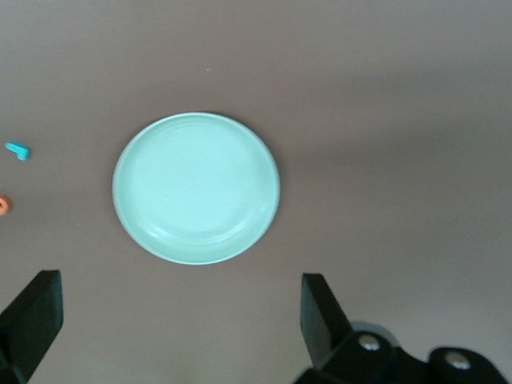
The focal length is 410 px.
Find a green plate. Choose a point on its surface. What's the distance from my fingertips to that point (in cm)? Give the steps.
Where the fingertips would meet: at (185, 282), depth ≈ 16.4 cm
Green plate: at (196, 189), depth ≈ 51.6 cm
Ahead = object depth - fingertip depth = 51.6 - 16.4 = 35.2 cm
Right of the fingertips ≈ -0.9 cm
Down from the fingertips ≈ 1.1 cm
Total distance = sqrt(ahead^2 + right^2 + down^2) = sqrt(35.2^2 + (-0.9)^2 + 1.1^2) = 35.2 cm
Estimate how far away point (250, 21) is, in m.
0.465
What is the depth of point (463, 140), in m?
0.499
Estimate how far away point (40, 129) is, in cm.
50.2
